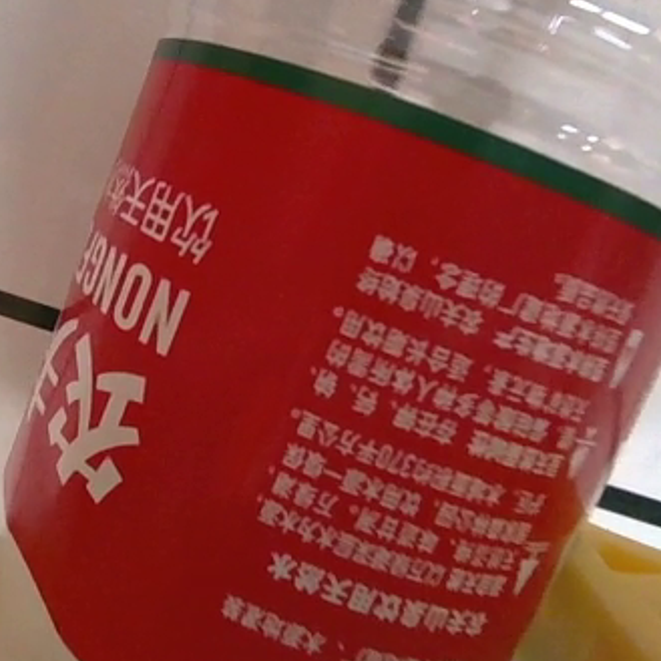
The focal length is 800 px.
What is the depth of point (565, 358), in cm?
6.2
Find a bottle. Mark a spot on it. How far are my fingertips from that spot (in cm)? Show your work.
Where the fingertips would meet: pixel (231, 567), depth ≈ 9.4 cm
Bottle: pixel (493, 41), depth ≈ 6.4 cm
Forward = object depth - fingertip depth = 6.4 - 9.4 = -3.0 cm
Right of the fingertips ≈ 2.1 cm
Down from the fingertips ≈ -5.3 cm
Straight-line distance = sqrt(forward^2 + right^2 + down^2) = sqrt((-3.0)^2 + 2.1^2 + (-5.3)^2) = 6.4 cm
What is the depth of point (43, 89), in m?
0.124
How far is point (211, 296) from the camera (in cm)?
6.4
